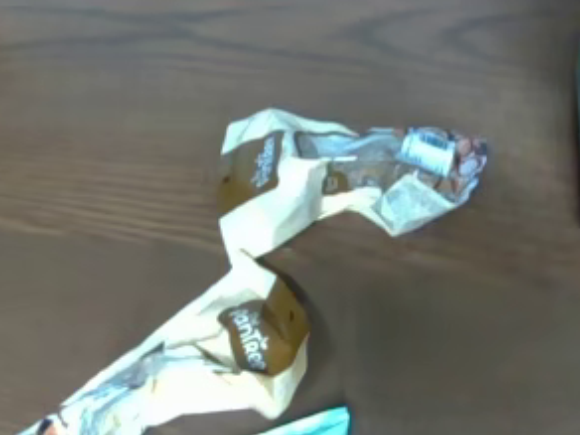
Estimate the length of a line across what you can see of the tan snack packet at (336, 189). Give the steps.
Actual size: about 19.3 cm
Edge pixels: (221, 178), (464, 202)
Size in pixels = sqrt((464 - 221)^2 + (202 - 178)^2) = 244 px
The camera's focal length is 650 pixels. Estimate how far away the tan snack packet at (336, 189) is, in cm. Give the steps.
Depth = focal length * actual size / size in pixels = 650 * 19.3 / 244 = 51.4 cm
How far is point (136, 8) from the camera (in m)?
0.696
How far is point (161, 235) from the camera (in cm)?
55.2
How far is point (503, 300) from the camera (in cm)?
47.3
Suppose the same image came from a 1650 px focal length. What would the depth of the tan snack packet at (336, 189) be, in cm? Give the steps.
Depth = focal length * actual size / size in pixels = 1650 * 19.3 / 244 = 130.5 cm
